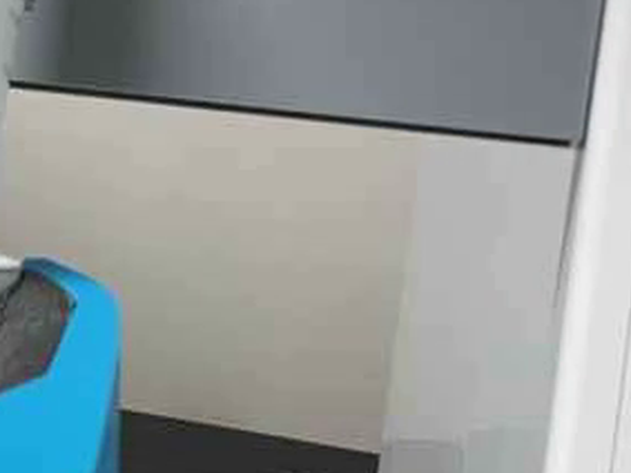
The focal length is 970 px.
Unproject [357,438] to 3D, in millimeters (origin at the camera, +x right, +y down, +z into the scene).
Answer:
(39, 192, 942)

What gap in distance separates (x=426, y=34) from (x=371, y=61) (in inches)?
0.45

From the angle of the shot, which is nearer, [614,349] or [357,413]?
[614,349]

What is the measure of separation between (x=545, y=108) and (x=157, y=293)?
79.6 cm

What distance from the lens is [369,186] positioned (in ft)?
2.92

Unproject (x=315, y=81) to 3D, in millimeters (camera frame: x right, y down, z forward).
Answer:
(0, -30, 190)

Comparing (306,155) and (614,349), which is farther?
(306,155)

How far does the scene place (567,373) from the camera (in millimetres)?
176

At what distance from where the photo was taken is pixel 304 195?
90.1 cm

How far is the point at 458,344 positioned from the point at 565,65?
9.15 inches

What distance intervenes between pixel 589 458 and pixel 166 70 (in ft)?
0.35

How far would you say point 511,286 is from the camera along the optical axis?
342 millimetres

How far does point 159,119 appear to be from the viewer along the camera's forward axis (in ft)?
2.98

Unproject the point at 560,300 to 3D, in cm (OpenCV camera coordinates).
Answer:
(4.4, 1.1, 18.5)

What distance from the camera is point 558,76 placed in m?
0.18

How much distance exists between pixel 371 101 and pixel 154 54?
0.05 metres

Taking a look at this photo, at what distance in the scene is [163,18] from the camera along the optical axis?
0.643 feet

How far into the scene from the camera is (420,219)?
1.584 ft

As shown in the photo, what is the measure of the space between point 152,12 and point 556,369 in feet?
0.34

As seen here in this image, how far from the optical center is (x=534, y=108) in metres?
0.18
